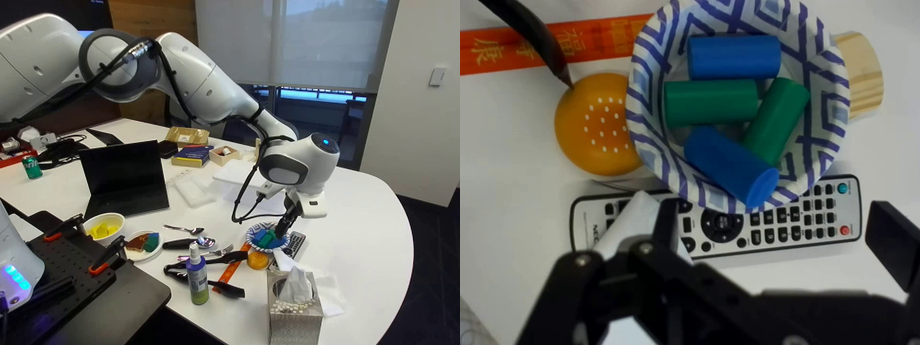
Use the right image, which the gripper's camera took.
Measured in 3D, the distance from the blue-and-white bowl at x=829, y=112 to the remote at x=732, y=225 is 100 mm.
From the viewpoint of this photo, the spot at pixel x=522, y=300 is 255 mm away.
The spot at pixel x=897, y=29 lies at a distance from the spot at pixel x=744, y=146 of about 175 mm.
Checking the spot at pixel x=673, y=216 against the spot at pixel x=797, y=94, the one with less depth is the spot at pixel x=673, y=216.
The camera depth at the remote at x=732, y=225 is 248 mm.
From the lens, the blue-and-white bowl at x=829, y=112 is about 222 mm away.
The camera depth at the spot at pixel x=498, y=83 is 244 mm.
